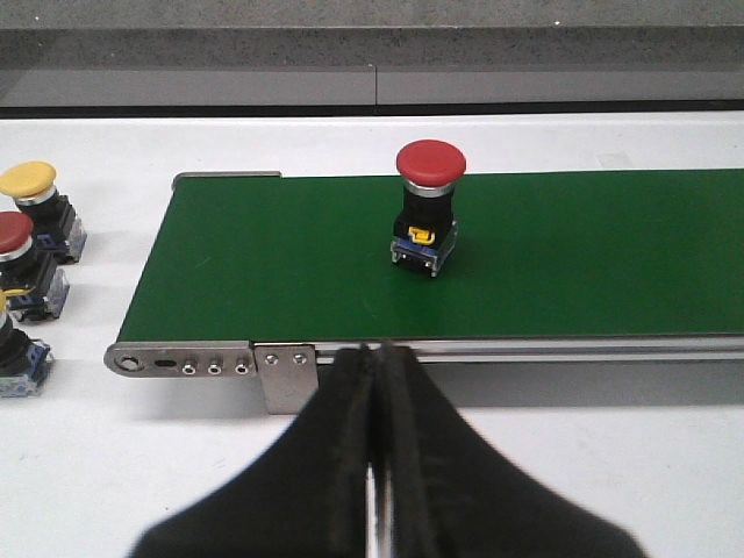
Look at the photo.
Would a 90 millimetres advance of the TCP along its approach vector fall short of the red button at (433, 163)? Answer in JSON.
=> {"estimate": true}
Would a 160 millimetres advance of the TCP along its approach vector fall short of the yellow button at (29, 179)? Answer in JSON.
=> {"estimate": true}
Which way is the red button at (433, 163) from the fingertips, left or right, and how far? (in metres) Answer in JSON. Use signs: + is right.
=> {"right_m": 0.035}
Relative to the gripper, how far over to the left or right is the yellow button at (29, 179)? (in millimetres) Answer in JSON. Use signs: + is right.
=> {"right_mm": -237}
